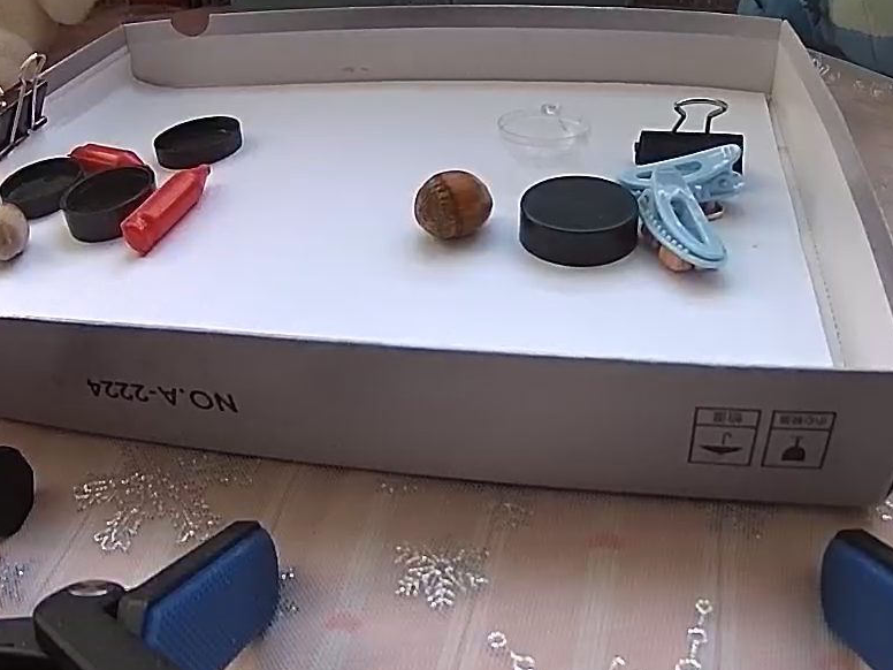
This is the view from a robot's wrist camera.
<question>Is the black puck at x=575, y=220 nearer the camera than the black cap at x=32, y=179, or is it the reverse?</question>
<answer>the black puck</answer>
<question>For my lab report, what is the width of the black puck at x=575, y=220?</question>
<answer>around 3.2 centimeters</answer>
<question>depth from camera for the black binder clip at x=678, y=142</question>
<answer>around 26.5 centimeters</answer>
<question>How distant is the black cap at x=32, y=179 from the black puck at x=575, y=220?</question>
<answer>around 21.1 centimeters</answer>
